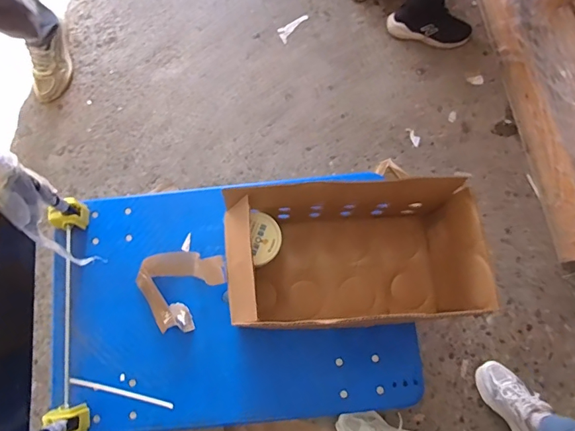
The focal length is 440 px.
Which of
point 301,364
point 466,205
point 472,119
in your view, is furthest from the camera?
point 472,119

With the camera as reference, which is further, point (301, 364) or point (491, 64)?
point (491, 64)

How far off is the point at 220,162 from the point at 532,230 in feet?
3.079

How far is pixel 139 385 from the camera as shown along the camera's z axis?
3.236ft

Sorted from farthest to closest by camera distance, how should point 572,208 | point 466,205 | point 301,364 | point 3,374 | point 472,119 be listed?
1. point 472,119
2. point 572,208
3. point 301,364
4. point 466,205
5. point 3,374

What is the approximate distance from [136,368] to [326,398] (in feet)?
1.449

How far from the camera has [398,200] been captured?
101.7 cm

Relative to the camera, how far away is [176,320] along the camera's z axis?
1003 millimetres

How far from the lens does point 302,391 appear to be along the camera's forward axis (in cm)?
101.2

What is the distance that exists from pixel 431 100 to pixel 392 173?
0.268 meters

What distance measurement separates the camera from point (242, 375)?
1.015m

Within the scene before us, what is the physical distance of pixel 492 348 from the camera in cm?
124.4

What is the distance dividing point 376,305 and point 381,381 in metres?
0.171

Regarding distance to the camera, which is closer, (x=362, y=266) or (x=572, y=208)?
(x=362, y=266)

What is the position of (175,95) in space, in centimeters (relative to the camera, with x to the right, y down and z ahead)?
(-35.8, -38.4, 138.6)

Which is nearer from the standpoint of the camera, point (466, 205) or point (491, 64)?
point (466, 205)

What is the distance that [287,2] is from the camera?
4.866 feet

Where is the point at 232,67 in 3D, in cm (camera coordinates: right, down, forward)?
(-17.9, -48.1, 141.7)

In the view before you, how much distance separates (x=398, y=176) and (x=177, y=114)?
70.9 cm

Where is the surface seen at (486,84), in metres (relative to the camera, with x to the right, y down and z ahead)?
(0.618, -0.410, 1.417)

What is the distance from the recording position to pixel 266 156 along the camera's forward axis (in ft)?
4.457

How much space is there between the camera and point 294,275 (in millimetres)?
1064

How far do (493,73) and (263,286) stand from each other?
997 millimetres
